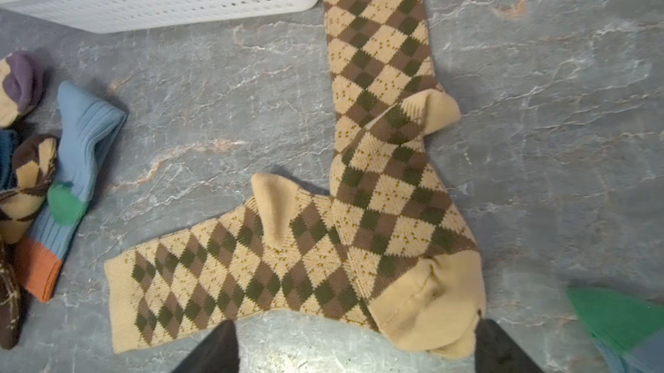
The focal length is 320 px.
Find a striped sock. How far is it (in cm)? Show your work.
Pixel: (91, 119)
Endpoints: (18, 280), (95, 97)
Size in the image = √((95 - 18)² + (280 - 97)²) = 199 px
Physical size ≈ 18.5 cm
Depth = focal length × physical size / size in the image = 320 × 18.5 / 199 = 29.7 cm
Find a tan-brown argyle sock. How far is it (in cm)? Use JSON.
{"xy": [366, 256], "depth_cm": 19.9}
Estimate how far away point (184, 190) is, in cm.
27.2
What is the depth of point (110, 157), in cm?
31.0
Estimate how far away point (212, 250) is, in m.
0.25
